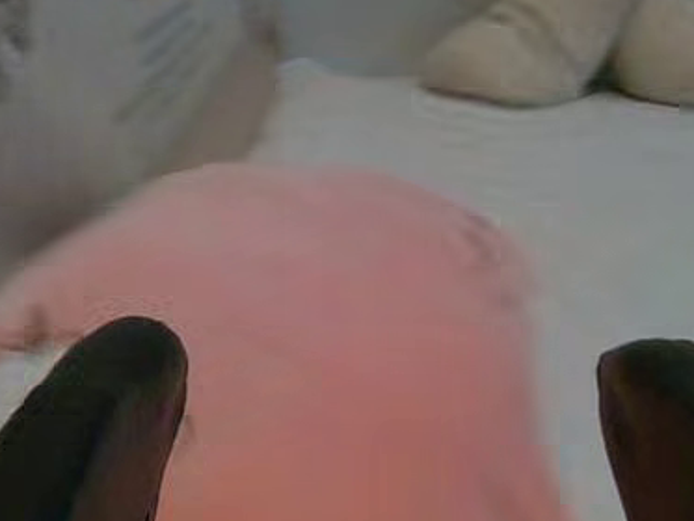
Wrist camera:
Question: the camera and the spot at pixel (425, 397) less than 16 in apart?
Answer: Yes.

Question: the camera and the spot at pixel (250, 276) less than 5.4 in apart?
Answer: No.

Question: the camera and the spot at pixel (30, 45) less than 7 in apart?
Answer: No.

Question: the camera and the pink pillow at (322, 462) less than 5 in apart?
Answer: No.

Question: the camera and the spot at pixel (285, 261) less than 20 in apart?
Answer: Yes.

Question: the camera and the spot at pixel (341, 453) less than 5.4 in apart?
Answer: No.

